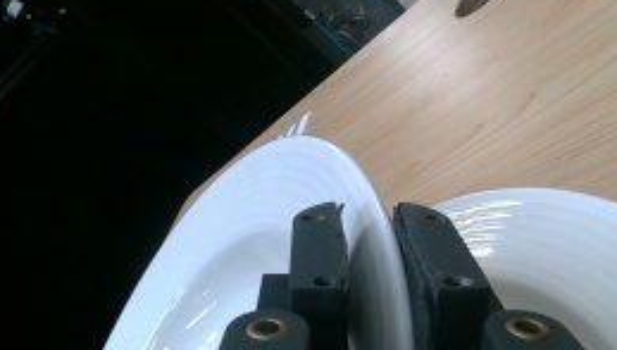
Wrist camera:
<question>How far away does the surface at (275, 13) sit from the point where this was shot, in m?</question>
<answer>1.507 m</answer>
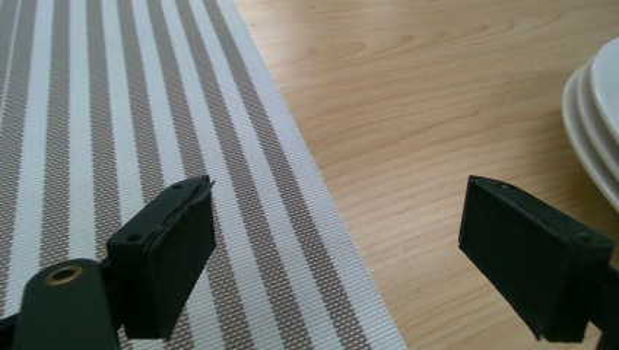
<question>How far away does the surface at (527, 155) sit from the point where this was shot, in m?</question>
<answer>0.209 m</answer>
